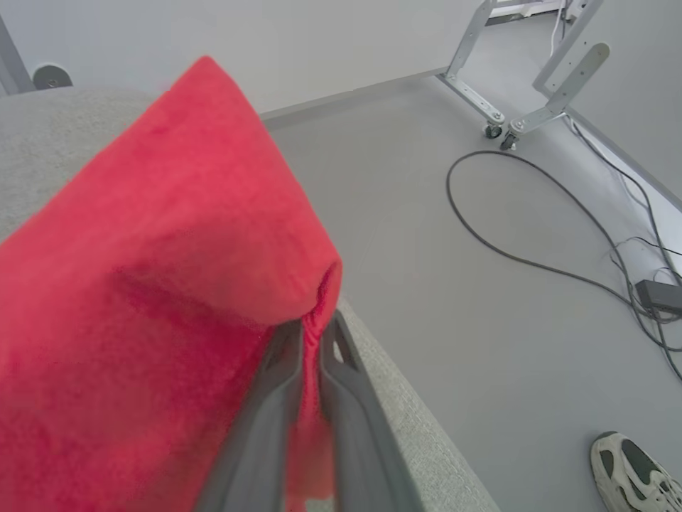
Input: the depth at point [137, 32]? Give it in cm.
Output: 44.4
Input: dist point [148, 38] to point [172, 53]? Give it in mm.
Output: 37
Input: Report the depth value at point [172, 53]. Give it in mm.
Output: 490
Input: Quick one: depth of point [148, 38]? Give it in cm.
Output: 45.7
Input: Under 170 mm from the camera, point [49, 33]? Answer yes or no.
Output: no
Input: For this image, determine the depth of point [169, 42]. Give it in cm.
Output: 47.6
